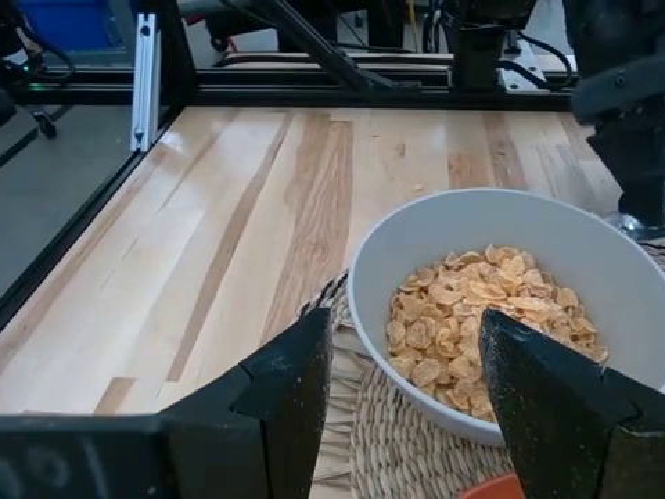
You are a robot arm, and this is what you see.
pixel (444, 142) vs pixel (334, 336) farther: pixel (444, 142)
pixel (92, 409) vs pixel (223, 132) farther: pixel (223, 132)
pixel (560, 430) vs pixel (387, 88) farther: pixel (387, 88)
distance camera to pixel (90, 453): 35 mm
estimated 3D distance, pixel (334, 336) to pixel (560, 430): 245 mm
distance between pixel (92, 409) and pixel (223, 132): 359 mm
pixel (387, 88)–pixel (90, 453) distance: 573 mm
